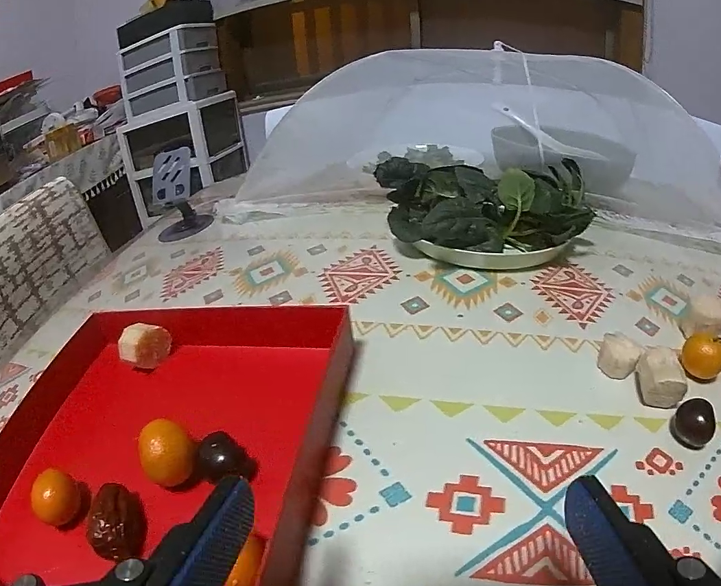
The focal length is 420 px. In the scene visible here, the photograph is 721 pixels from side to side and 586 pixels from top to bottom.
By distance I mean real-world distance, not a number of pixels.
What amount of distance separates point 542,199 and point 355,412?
9.62 inches

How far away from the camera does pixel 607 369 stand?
23.2 cm

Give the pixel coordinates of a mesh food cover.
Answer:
[497,124]

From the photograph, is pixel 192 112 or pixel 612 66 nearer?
pixel 612 66

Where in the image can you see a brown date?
[116,519]

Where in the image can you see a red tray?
(304, 447)

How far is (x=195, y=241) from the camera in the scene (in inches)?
19.79

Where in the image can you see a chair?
(3, 275)

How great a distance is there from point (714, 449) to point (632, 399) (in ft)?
0.21

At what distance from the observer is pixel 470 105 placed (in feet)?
1.74

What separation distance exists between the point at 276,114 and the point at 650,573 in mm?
1075

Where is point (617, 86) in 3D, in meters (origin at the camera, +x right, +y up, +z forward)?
(0.319, 0.290, 0.433)

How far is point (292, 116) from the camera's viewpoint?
52.8 cm

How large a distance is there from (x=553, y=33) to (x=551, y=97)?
1.05 metres

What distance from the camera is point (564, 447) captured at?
0.19 m

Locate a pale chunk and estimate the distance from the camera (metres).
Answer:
(145, 345), 0.278 metres

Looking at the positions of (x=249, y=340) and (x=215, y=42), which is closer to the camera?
(x=249, y=340)

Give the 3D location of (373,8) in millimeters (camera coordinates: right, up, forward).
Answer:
(12, 1077, 1325)

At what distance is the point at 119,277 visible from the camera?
1.491 ft

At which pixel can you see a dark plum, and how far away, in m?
(693, 423), 0.169 m

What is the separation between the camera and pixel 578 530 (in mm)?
81

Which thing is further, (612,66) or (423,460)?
(612,66)

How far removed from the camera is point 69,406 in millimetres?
266
